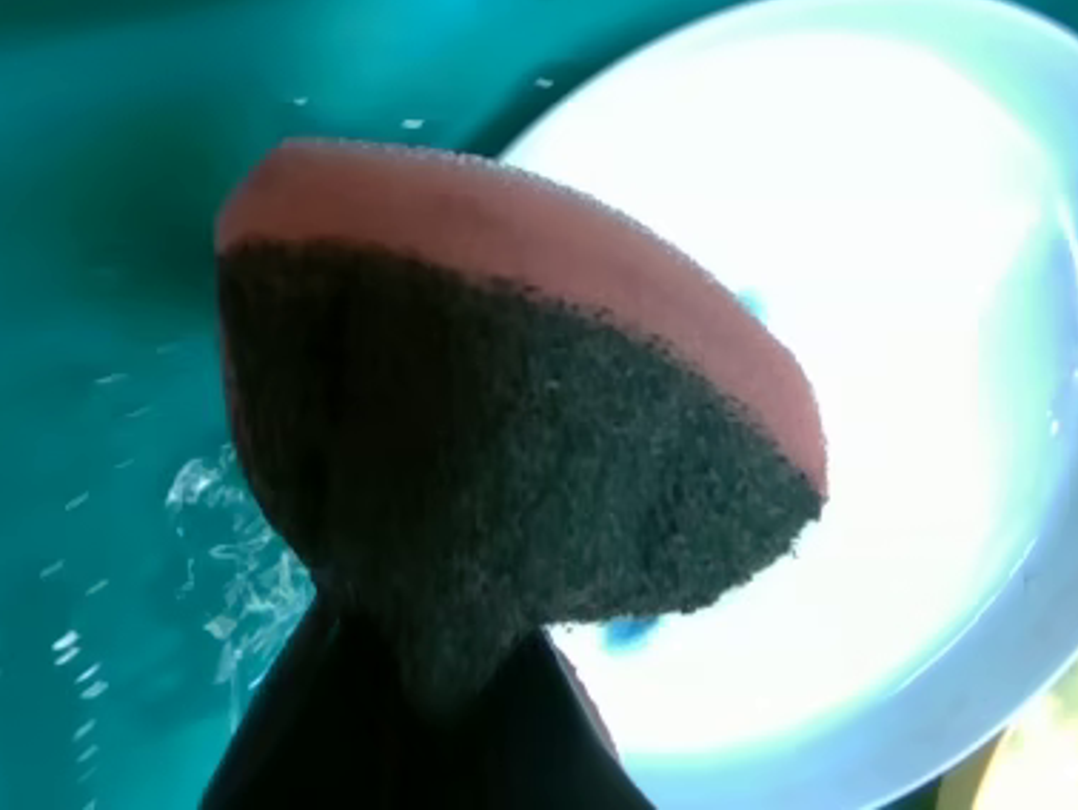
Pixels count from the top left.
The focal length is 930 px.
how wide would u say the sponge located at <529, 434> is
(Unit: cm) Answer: 4.0 centimeters
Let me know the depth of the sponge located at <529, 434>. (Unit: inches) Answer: 2.7 inches
